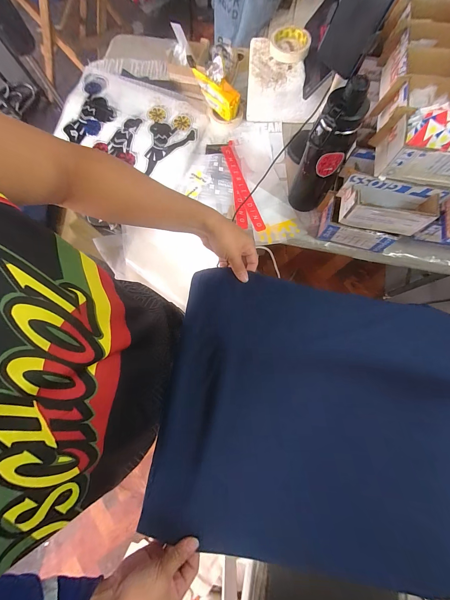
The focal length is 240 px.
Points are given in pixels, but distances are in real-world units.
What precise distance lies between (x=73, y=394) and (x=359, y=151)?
613mm

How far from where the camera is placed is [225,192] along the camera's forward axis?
64.5 cm

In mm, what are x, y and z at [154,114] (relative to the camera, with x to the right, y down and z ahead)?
(-204, -531, 700)

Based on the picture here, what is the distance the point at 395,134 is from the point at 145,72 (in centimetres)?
78.5

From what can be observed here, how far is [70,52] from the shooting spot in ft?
4.896

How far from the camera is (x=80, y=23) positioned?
1.770m

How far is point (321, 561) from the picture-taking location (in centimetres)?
35.2

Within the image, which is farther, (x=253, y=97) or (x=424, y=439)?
(x=253, y=97)

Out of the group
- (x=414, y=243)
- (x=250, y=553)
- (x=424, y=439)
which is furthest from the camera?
(x=414, y=243)

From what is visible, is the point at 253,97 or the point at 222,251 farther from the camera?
the point at 253,97

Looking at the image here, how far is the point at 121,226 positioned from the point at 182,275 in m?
0.318

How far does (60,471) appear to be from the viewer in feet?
0.693

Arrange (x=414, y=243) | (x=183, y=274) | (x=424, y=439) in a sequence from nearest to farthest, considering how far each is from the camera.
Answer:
(x=424, y=439)
(x=414, y=243)
(x=183, y=274)

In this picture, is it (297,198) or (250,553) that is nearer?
(250,553)

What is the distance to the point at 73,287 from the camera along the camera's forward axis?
0.213 metres

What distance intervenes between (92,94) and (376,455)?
3.576ft

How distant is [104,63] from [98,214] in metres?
0.769

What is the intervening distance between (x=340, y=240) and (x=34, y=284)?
1.966ft

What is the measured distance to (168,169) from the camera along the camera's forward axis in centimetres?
66.9

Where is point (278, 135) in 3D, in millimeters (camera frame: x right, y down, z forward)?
(153, -473, 702)

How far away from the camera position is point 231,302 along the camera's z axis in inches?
17.70

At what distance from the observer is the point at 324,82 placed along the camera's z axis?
1.830ft

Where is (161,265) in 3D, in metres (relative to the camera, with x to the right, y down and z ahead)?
(-0.284, -0.154, 1.085)
